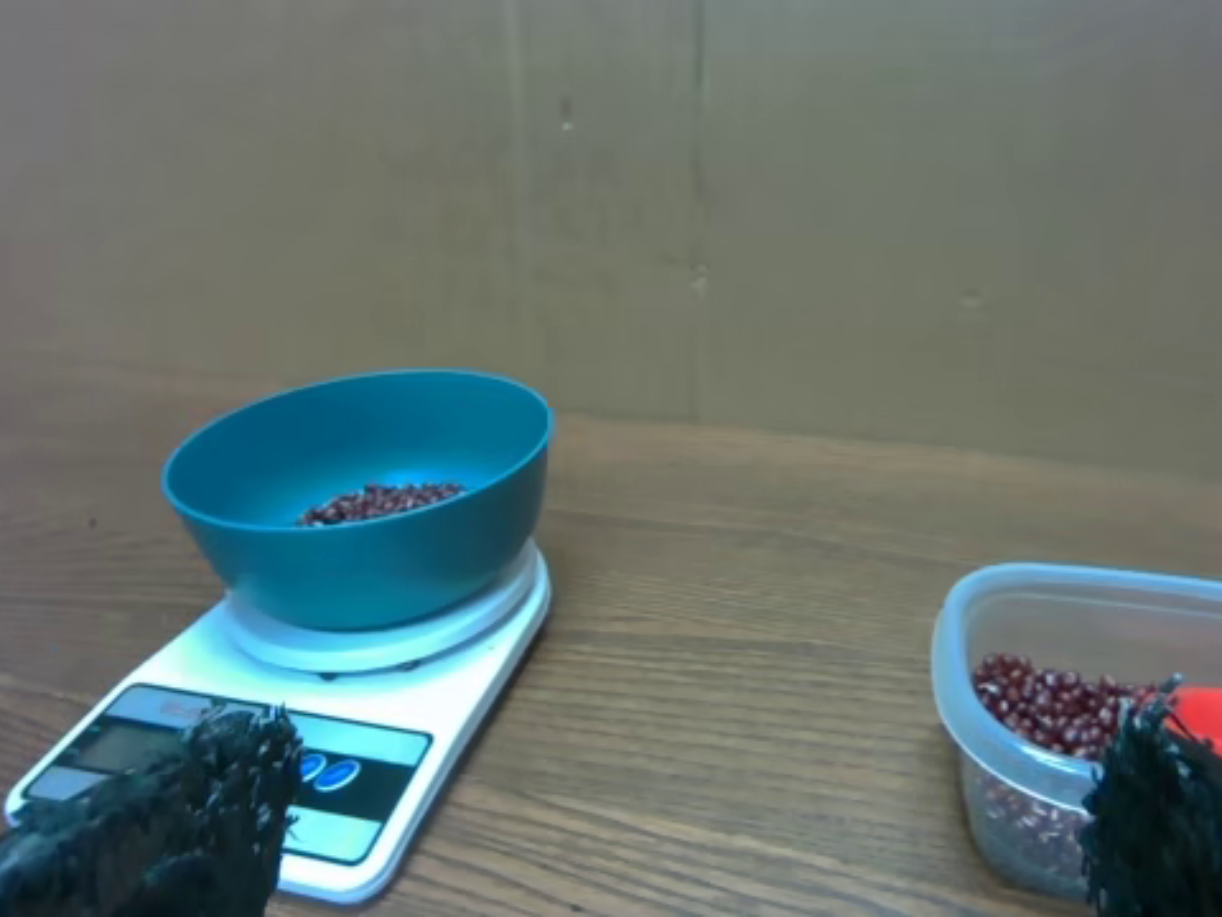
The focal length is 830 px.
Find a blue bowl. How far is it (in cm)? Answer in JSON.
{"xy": [413, 424], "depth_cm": 45.6}
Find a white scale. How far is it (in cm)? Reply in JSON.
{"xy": [390, 691], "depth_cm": 34.0}
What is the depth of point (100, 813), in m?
0.066
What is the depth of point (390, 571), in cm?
32.5
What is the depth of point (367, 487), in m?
0.447
